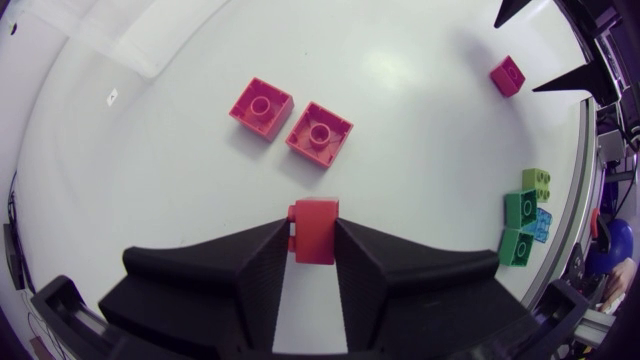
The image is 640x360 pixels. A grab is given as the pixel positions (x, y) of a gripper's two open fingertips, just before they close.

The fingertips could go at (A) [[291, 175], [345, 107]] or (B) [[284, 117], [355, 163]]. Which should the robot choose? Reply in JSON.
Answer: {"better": "A", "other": "blocked"}

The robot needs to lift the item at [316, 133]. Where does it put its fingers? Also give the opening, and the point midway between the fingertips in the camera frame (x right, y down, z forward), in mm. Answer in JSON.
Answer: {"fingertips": [[293, 170], [341, 110]], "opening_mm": 54, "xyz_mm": [5, -16, 156]}

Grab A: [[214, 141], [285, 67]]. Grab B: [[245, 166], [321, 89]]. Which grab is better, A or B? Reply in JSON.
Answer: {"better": "A", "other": "blocked"}

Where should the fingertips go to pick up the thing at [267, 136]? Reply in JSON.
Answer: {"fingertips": [[234, 137], [294, 88]]}

